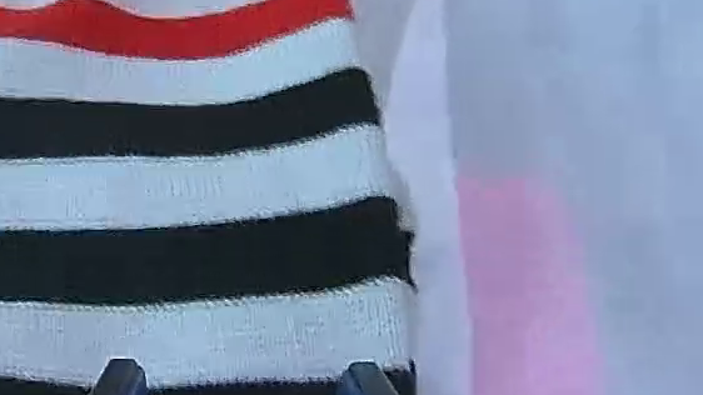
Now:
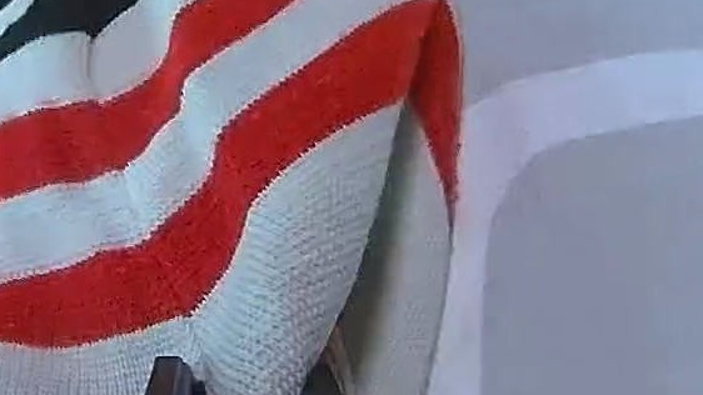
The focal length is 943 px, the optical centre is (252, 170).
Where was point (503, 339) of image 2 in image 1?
[461, 39]
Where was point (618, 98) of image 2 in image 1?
out of view
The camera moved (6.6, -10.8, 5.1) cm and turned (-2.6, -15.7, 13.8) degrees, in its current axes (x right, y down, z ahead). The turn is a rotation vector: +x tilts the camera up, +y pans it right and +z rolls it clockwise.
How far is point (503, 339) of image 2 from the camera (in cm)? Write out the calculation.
Same point in image 1: (461, 39)
Lens distortion: too large to triangulate
Depth ≈ 19.2 cm
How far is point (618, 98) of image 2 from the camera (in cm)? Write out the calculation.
Same point in image 1: out of view, so can't triangulate
Depth ≈ 22.5 cm
